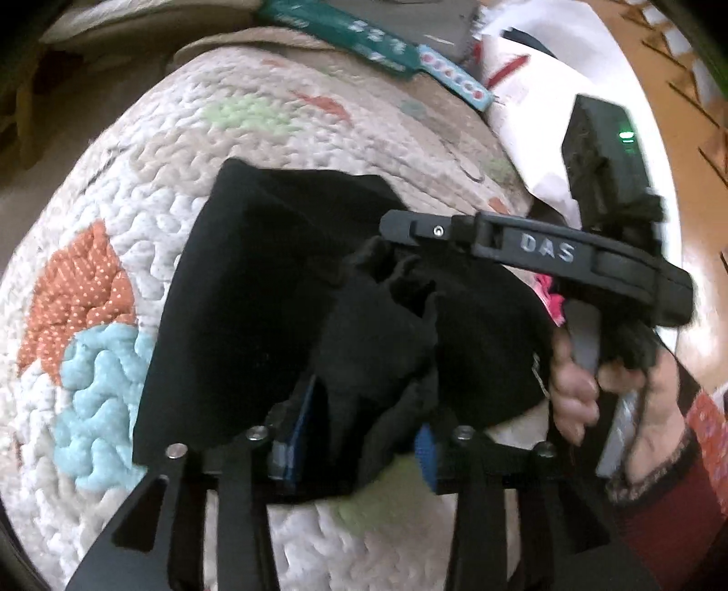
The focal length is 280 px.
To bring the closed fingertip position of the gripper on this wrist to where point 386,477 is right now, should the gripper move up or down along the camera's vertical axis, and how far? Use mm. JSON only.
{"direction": "down", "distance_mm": 73}

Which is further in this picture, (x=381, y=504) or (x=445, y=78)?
(x=445, y=78)

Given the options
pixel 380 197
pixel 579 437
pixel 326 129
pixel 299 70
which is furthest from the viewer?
pixel 299 70

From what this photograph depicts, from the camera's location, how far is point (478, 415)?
18.1cm

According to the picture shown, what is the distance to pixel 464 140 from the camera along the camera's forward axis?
0.512 metres

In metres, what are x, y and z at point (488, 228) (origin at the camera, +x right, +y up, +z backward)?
(0.047, 0.029, -0.095)

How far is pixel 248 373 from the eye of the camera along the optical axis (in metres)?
0.119

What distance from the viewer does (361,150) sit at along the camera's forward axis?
284mm

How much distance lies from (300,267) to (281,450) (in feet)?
0.324

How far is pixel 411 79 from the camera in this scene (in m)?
0.398

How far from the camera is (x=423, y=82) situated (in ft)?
1.425

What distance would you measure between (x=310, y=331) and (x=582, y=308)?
14.4cm

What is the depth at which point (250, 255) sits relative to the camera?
0.131 meters

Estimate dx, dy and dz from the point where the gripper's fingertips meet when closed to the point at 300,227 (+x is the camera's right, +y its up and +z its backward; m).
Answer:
(-0.036, 0.079, -0.024)

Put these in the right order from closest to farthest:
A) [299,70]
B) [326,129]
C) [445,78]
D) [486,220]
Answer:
[486,220] → [326,129] → [299,70] → [445,78]

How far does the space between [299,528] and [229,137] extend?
0.279 meters

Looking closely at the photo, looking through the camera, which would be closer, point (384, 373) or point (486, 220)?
point (486, 220)

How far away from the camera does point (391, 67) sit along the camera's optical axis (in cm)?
37.4

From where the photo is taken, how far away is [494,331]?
22.6 centimetres

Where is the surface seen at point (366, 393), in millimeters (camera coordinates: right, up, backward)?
(1, -39, -120)

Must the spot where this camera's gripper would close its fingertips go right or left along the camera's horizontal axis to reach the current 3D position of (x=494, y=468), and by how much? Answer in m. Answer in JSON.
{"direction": "right", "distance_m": 0.037}

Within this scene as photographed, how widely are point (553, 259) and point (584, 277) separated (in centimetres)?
1.5

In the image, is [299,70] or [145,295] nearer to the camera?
[145,295]

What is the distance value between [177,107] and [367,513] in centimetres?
35.5

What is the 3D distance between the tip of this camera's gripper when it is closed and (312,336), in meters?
0.033

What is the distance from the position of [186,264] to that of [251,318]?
4.3 centimetres

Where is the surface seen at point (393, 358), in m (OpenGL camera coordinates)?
(0.014, -0.024, -0.124)
